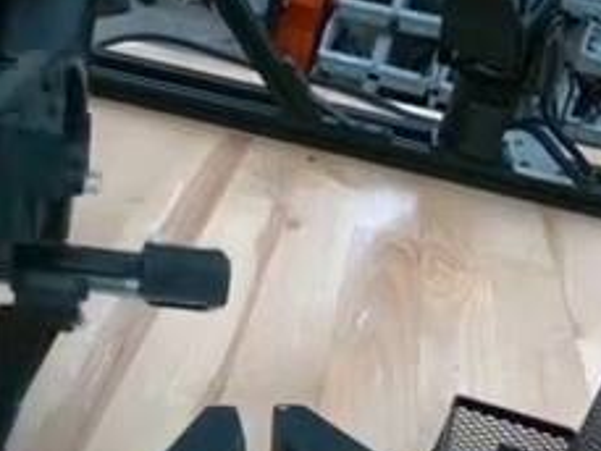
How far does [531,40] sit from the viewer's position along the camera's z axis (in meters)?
0.680

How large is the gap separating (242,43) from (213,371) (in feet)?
1.184

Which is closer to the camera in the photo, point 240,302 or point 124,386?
point 124,386

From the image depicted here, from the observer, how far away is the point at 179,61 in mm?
792

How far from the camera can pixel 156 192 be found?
582 millimetres

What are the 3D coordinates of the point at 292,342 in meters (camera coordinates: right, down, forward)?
(-0.006, 0.063, 0.457)

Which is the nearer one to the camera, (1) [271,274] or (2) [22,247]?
(2) [22,247]

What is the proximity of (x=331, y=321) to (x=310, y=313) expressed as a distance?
0.49 inches

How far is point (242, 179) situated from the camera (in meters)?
0.632

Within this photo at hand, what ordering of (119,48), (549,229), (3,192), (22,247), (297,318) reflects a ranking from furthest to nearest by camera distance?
1. (119,48)
2. (549,229)
3. (297,318)
4. (22,247)
5. (3,192)

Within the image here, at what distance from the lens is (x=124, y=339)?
0.423 meters

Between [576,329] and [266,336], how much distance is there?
0.668 ft

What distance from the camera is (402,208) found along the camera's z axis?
65.0 centimetres

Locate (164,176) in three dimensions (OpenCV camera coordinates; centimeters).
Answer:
(-9.9, -3.4, 60.7)

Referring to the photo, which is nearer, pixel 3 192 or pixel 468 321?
pixel 3 192

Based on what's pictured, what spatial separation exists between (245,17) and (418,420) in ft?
1.285

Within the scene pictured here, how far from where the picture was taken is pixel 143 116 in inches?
27.69

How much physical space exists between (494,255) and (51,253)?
381mm

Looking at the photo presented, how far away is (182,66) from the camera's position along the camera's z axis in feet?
2.571

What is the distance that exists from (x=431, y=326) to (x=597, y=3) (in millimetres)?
1814

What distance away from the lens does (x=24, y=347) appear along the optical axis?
29.9 centimetres

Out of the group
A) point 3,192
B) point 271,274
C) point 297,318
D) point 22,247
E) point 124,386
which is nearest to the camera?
point 3,192

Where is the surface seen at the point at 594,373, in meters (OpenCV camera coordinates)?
(0.162, 0.084, 0.501)
